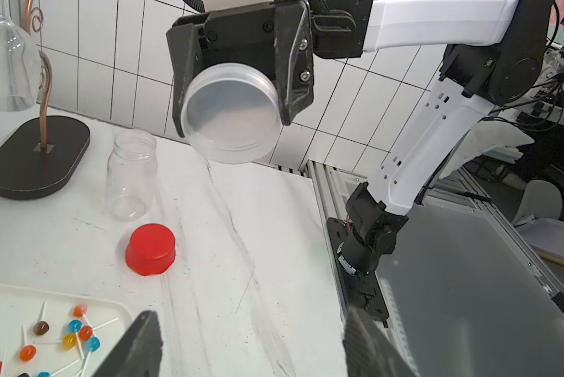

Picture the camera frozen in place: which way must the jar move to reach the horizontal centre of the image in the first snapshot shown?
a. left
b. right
b
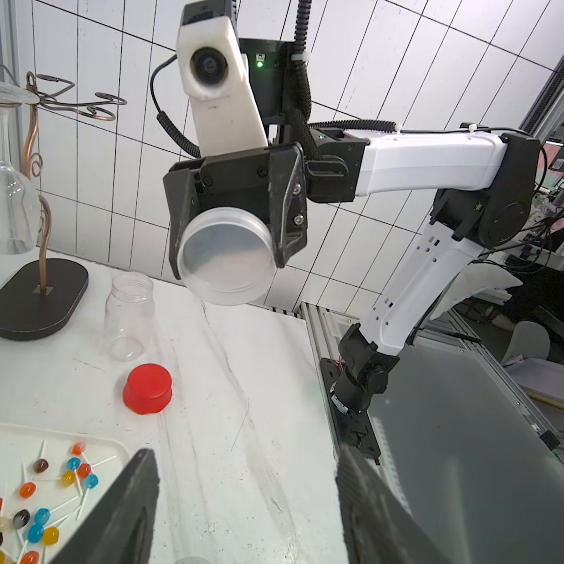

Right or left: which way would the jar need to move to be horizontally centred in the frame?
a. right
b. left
a
